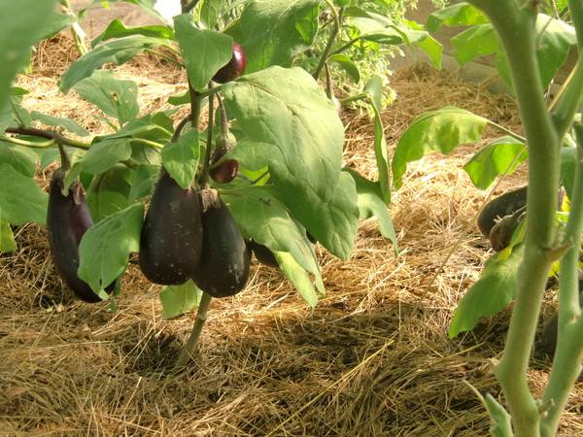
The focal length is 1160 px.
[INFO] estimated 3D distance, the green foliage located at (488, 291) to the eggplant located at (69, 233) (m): 0.54
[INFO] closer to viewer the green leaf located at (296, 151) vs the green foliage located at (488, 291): green leaf
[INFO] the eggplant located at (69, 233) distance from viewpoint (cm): 149
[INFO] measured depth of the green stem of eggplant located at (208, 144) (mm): 1382
